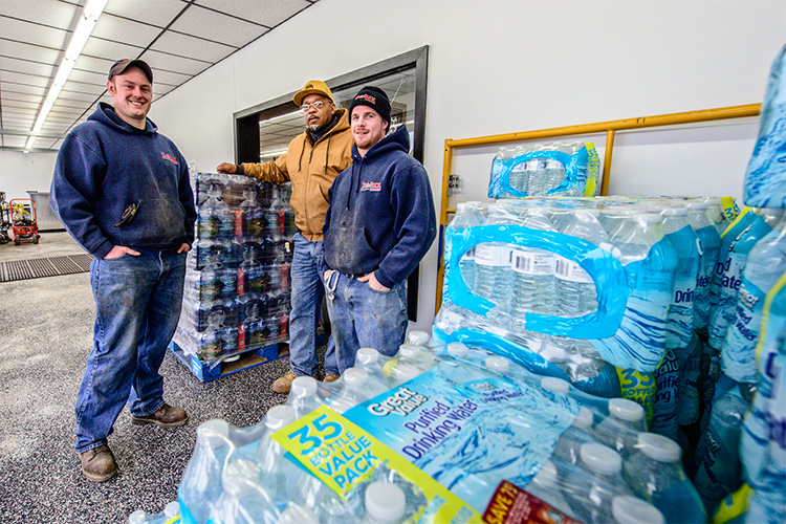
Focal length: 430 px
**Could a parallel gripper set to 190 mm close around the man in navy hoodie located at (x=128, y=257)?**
No

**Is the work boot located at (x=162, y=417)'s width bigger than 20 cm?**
No

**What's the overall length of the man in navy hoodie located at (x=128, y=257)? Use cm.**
162.1 cm

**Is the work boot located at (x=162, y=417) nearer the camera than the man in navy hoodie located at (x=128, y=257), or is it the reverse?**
The man in navy hoodie

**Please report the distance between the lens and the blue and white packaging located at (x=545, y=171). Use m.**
1.610 m

